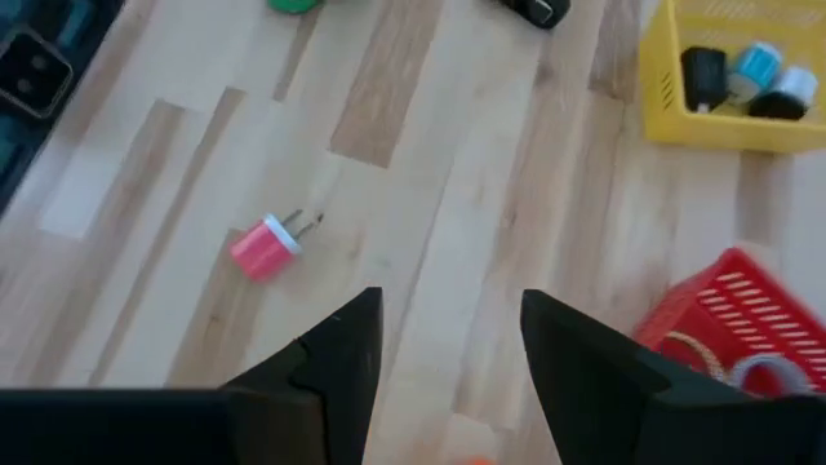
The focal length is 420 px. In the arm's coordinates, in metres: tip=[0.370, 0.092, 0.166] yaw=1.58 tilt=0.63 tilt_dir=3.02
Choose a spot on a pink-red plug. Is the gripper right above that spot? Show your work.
Pink-red plug: at (269, 246)
Spot straight below the gripper: (402, 331)
Error right in the image ~ -0.084 m
Error up in the image ~ 0.050 m
Image right, in the arm's axes = (cos(yaw), sin(yaw)) = (cos(1.58), sin(1.58)) = (-0.009, 1.000)
Image up, in the arm's axes = (-sin(yaw), cos(yaw)) = (-1.000, -0.009)
Move = error right * image right + error up * image up = -0.084 * (-0.009, 1.000) + 0.050 * (-1.000, -0.009) = (-0.049, -0.084) m
New position = tip + move = (0.370, 0.092) + (-0.049, -0.084) = (0.321, 0.008) m
Length of the move = sqrt((-0.049)**2 + (-0.084)**2) = 0.097 m
Lined up (within 0.02 m)? 0.097 >= 0.02, so no
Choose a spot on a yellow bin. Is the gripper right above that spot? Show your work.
Yellow bin: at (736, 78)
Spot straight below the gripper: (402, 331)
Error right in the image ~ 0.256 m
Error up in the image ~ 0.191 m
Image right, in the arm's axes = (cos(yaw), sin(yaw)) = (cos(1.58), sin(1.58)) = (-0.009, 1.000)
Image up, in the arm's axes = (-sin(yaw), cos(yaw)) = (-1.000, -0.009)
Move = error right * image right + error up * image up = 0.256 * (-0.009, 1.000) + 0.191 * (-1.000, -0.009) = (-0.193, 0.254) m
New position = tip + move = (0.370, 0.092) + (-0.193, 0.254) = (0.177, 0.346) m
Length of the move = sqrt((-0.193)**2 + 0.254**2) = 0.319 m
Lined up (within 0.02 m)? 0.319 >= 0.02, so no
